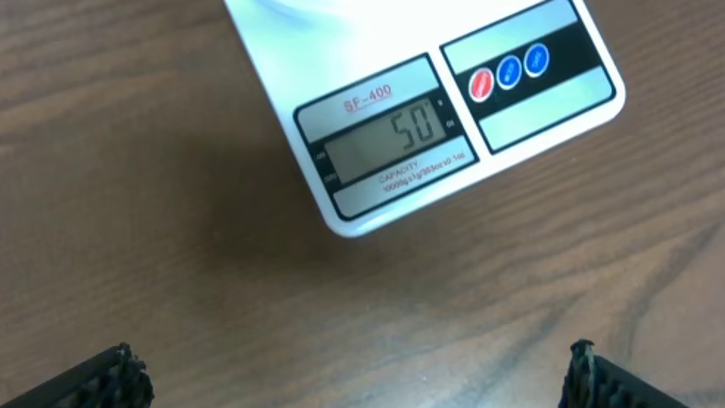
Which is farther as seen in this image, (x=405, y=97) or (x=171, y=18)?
(x=171, y=18)

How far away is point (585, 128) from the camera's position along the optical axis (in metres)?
0.22

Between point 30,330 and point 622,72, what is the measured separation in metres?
0.31

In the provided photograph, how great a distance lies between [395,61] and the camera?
217mm

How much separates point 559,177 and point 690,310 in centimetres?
8.3

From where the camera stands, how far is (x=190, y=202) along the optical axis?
22.4 centimetres

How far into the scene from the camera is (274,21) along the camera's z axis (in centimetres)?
21.8

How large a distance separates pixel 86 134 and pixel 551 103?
0.725ft

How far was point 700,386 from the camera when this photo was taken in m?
0.21

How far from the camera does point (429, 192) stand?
21.2cm

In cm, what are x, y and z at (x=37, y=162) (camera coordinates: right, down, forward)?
(-15.7, -2.0, 22.8)

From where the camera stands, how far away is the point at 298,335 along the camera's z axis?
0.21 meters

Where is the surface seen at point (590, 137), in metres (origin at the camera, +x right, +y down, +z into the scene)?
(0.110, -0.032, 0.231)

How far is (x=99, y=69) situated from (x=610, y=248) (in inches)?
10.31

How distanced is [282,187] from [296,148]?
2.5 cm

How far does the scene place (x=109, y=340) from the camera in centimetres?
21.1

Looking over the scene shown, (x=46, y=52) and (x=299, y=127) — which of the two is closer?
(x=299, y=127)

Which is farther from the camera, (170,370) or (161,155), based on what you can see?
(161,155)

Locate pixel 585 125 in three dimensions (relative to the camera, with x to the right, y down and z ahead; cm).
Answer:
(10.2, -3.6, 21.9)

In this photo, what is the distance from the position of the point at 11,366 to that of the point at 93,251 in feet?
0.20

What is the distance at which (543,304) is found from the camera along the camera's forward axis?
0.706 ft
